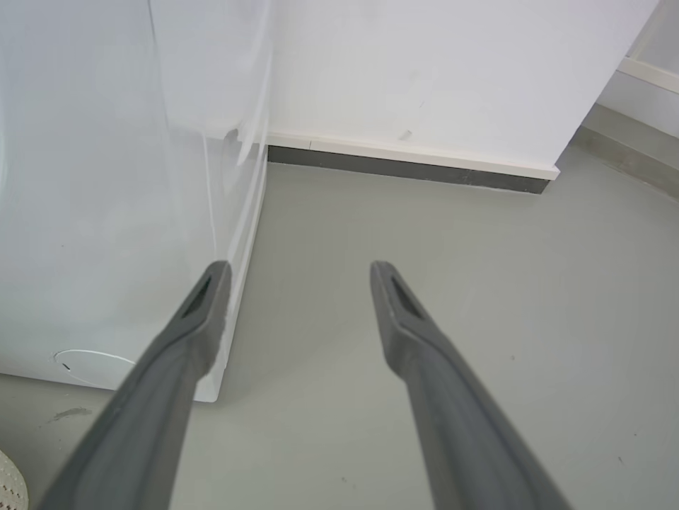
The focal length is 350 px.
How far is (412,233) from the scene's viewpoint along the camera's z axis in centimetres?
74.3

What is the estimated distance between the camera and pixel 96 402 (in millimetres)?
399

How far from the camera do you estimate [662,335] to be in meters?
0.659

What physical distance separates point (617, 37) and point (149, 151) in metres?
0.880

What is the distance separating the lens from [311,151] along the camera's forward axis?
83.2 cm

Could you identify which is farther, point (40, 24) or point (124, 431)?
point (40, 24)

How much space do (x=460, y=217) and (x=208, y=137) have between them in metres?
0.673

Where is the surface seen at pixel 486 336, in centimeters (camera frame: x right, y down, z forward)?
(23.4, 13.0, 59.5)

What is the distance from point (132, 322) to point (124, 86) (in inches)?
8.18

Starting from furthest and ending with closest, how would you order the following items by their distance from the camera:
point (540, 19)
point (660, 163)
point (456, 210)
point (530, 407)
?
point (660, 163) → point (456, 210) → point (540, 19) → point (530, 407)

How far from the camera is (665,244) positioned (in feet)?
2.829

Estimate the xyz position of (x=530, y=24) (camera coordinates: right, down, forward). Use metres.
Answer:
(0.348, -0.420, 0.661)

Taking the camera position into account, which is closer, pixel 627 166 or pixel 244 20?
pixel 244 20

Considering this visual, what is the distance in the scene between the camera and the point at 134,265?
0.223 m

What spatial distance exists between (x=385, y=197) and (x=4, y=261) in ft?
2.302

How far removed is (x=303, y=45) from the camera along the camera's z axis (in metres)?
0.673

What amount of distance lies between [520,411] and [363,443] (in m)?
0.230

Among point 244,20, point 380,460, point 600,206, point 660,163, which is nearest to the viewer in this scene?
point 244,20

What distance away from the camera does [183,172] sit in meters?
0.190

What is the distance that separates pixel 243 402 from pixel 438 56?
0.704m

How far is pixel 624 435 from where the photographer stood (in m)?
0.514

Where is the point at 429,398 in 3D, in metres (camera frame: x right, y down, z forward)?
(0.018, 0.030, 0.075)

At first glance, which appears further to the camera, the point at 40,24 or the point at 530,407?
the point at 530,407
